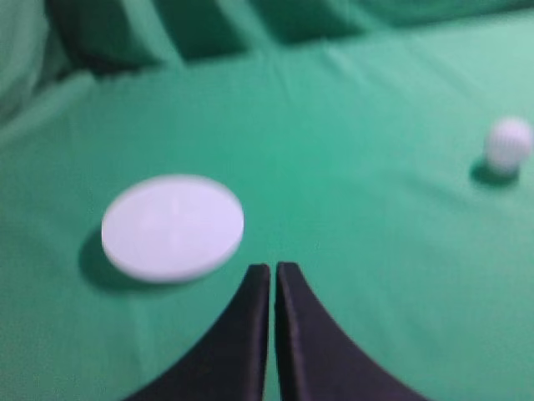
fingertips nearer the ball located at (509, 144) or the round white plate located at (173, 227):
The round white plate
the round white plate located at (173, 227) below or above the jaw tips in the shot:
Above
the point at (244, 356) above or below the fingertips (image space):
Below
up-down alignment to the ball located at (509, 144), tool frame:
Down: 2.3 cm
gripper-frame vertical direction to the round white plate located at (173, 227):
Down
